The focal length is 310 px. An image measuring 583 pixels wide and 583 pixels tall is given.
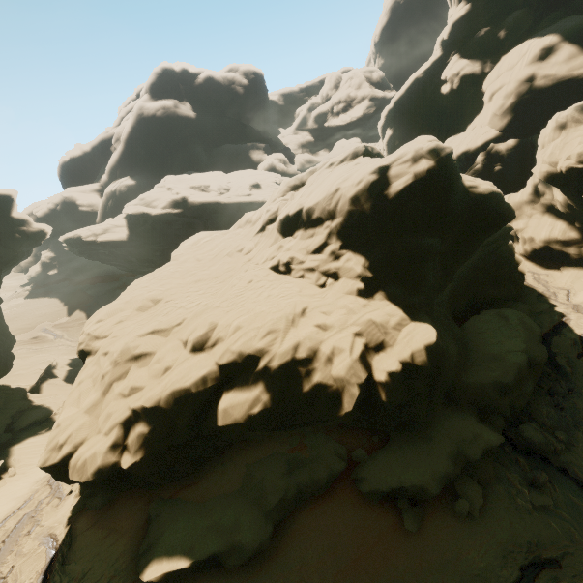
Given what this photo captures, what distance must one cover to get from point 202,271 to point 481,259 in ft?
56.6

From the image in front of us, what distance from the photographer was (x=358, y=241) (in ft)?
43.9

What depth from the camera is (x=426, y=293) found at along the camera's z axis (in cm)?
1179

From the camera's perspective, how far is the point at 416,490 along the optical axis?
998 centimetres

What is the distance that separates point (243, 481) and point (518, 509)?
9.08 m

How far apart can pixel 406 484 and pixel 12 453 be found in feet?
92.0

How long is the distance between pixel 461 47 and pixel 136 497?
4974 centimetres

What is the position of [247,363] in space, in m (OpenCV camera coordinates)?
(-1.56, 2.57, 11.21)

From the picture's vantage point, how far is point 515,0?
32.5 meters

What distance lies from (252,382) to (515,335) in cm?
1272

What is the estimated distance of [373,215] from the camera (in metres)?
12.7

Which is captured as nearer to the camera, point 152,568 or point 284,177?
point 152,568

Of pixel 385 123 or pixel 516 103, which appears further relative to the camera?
pixel 385 123

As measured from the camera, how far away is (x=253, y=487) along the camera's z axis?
36.3 ft

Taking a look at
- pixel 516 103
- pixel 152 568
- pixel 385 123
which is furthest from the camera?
pixel 385 123

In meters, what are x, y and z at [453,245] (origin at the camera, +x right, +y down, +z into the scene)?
(7.32, -2.10, 13.77)

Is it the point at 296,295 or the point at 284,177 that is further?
the point at 284,177

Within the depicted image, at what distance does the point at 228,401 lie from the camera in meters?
10.9

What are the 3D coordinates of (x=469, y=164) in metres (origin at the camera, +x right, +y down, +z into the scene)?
(18.73, -13.34, 32.04)

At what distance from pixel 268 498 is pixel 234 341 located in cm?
541

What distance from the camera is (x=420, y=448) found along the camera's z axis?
11055 millimetres

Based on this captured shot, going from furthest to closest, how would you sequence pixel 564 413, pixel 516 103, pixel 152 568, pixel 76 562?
pixel 516 103 → pixel 564 413 → pixel 76 562 → pixel 152 568

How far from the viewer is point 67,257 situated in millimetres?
65345
